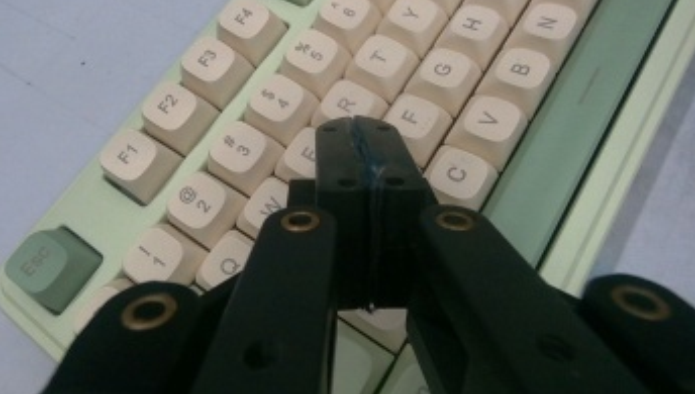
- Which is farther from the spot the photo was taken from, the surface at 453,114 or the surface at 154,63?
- the surface at 154,63
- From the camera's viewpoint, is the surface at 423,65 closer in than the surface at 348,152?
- no
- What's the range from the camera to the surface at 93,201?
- 5.2 inches
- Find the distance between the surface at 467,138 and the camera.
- 4.7 inches
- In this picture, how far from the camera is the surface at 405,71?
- 5.2 inches
